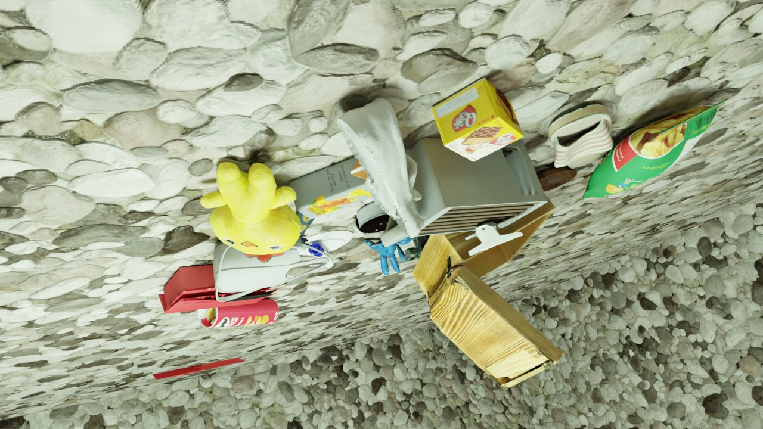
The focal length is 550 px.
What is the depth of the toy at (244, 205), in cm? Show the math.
Edge pixels: (200, 200), (295, 200)
Physical size parallel to the image plane ≈ 13.7 cm
Apparent size = 295 − 200 = 95 px
Depth = focal length × physical size ÷ apparent size = 550 × 13.7 ÷ 95 = 79.3 cm
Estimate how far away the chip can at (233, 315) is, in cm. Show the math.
Edge pixels: (198, 317), (278, 310)
Physical size parallel to the image plane ≈ 21.0 cm
Apparent size = √((278 − 198)² + (317 − 310)²) = 80 px
Depth = focal length × physical size ÷ apparent size = 550 × 21.0 ÷ 80 = 144.4 cm
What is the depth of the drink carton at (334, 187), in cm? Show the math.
Edge pixels: (294, 203), (364, 179)
Physical size parallel to the image plane ≈ 11.3 cm
Apparent size = √((364 − 294)² + (203 − 179)²) = 74 px
Depth = focal length × physical size ÷ apparent size = 550 × 11.3 ÷ 74 = 84.0 cm
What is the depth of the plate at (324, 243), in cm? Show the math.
Edge pixels: (298, 250), (353, 235)
Physical size parallel to the image plane ≈ 12.2 cm
Apparent size = √((353 − 298)² + (250 − 235)²) = 57 px
Depth = focal length × physical size ÷ apparent size = 550 × 12.2 ÷ 57 = 117.7 cm
